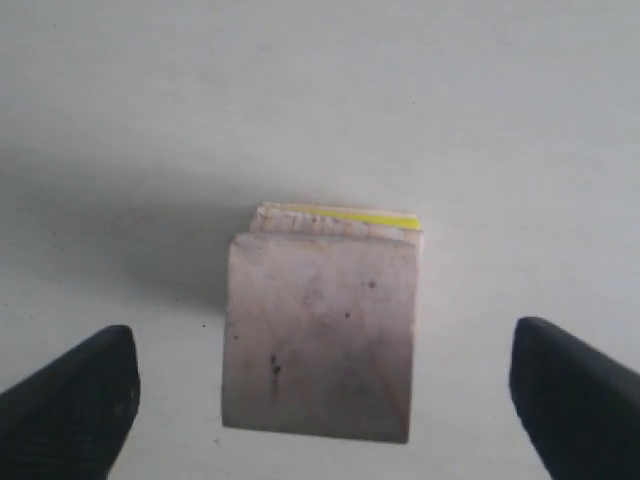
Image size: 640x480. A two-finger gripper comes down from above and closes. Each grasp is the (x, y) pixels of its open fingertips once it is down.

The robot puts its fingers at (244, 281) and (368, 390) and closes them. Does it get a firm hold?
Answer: No

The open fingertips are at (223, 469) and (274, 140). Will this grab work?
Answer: Yes

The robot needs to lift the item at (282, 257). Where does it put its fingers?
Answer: [[211, 305], [448, 316]]

